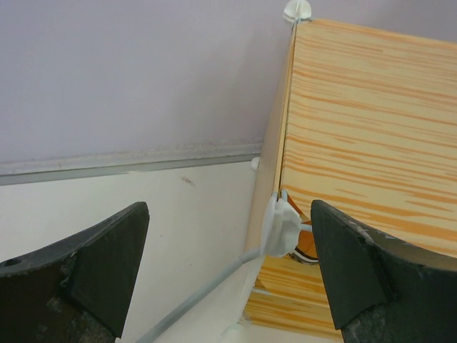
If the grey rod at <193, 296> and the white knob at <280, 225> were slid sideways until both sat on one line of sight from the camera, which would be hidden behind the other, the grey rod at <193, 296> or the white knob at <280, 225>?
the grey rod
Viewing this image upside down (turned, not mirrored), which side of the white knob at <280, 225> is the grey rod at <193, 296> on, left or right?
right
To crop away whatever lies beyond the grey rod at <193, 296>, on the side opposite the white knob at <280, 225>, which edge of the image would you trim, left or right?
left
